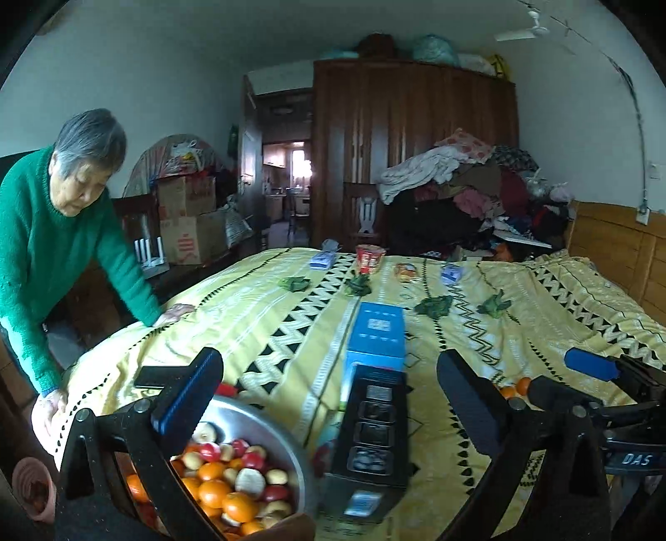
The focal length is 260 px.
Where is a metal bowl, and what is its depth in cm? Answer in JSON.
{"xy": [287, 441], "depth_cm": 26.6}
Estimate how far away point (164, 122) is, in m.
1.461
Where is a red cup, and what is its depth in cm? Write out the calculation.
Location: (369, 257)
Opposite edges: (370, 245), (370, 274)
Size in pixels = 274 - 245 = 29 px
True size: about 13.0 cm
Depth = focal length * true size / size in pixels = 260 * 13.0 / 29 = 116.6 cm
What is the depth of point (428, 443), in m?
0.323
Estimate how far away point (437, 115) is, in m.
1.763
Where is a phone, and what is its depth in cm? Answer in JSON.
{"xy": [154, 380], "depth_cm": 40.2}
